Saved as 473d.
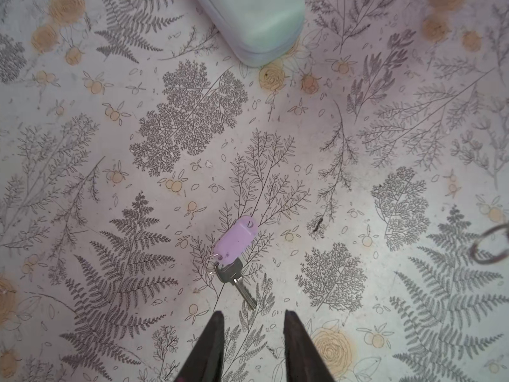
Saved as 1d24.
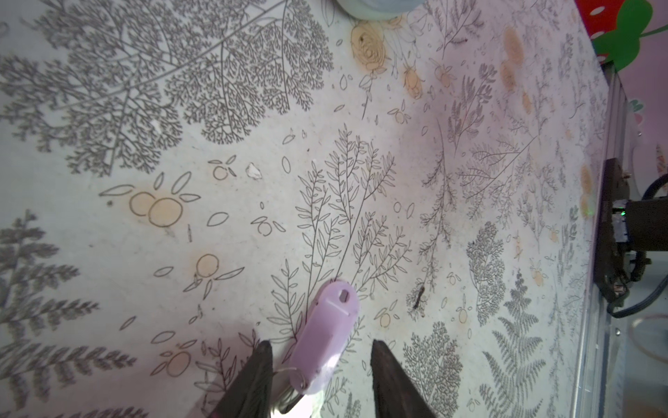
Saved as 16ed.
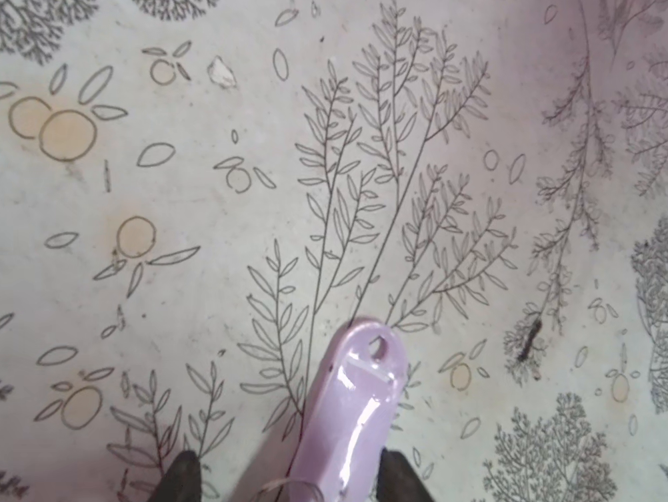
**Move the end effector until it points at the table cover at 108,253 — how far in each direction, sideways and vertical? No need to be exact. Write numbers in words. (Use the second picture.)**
left seven centimetres / up four centimetres

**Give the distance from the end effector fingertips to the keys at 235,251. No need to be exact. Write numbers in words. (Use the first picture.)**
ten centimetres

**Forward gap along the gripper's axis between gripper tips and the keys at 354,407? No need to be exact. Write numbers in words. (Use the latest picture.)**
two centimetres

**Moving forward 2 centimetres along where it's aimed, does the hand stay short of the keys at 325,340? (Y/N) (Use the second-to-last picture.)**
N

